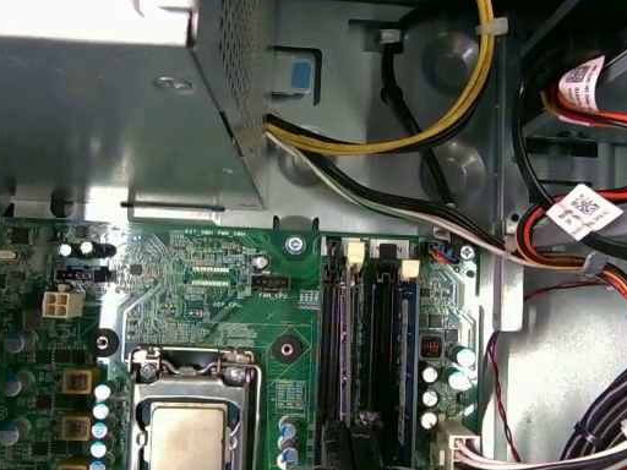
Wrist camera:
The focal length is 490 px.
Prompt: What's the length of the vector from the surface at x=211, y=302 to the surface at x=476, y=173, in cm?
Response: 13.1

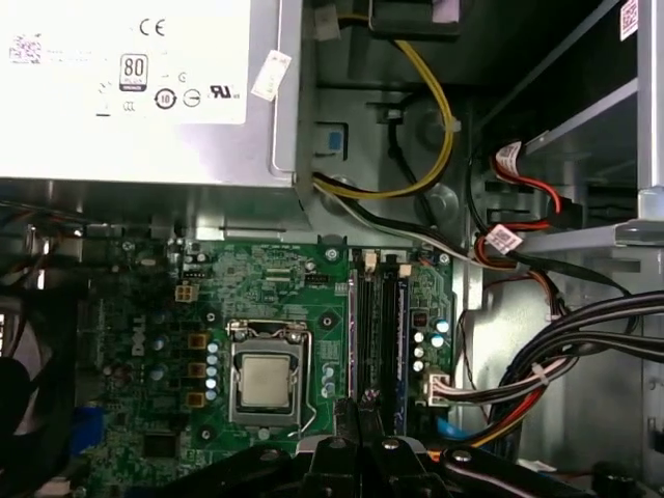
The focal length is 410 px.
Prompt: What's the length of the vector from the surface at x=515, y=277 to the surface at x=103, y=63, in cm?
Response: 26.0

